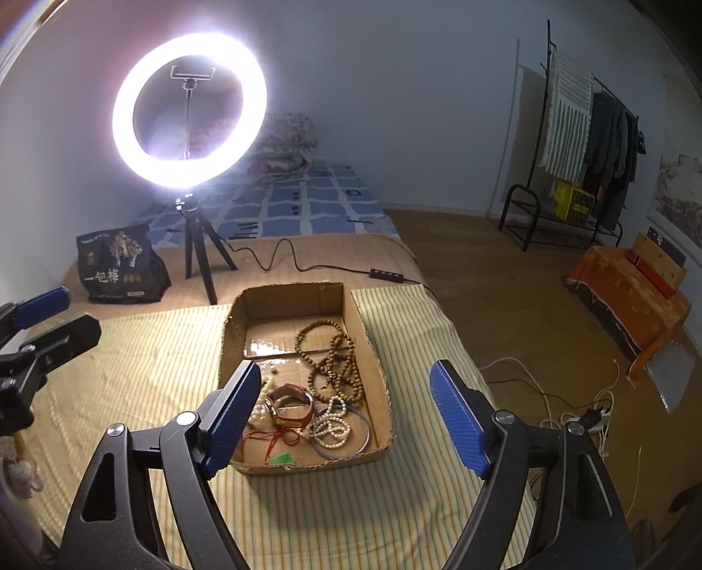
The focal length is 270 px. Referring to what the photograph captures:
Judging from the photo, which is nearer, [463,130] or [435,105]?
[435,105]

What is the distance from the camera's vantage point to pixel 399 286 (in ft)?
1.719

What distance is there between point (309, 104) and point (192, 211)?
1.329 meters

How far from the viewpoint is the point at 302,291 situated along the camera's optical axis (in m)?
0.409

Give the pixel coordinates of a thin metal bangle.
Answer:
[364,439]

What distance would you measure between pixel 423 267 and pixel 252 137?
101.6 centimetres

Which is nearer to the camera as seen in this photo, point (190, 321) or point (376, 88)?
point (190, 321)

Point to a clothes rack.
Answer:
(588, 145)

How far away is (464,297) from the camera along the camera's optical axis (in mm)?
1064

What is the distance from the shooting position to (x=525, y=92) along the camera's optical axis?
123.7 centimetres

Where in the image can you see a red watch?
(290, 406)

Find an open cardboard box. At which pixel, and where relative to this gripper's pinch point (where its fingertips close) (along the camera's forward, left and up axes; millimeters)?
(307, 307), offset (296, 61, 11)

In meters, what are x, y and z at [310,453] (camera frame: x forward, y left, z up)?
(0.258, 0.038, -0.178)

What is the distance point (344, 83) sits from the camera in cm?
125.5

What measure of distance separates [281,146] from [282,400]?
1061 mm

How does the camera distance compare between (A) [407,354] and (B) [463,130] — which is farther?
(B) [463,130]

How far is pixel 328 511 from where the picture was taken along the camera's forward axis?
0.208 meters

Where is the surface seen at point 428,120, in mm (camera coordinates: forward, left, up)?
(1432, -536, 1105)

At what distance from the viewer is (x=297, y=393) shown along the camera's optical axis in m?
0.309

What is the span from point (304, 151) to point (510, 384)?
3.972 ft

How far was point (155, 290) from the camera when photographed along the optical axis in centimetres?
43.4
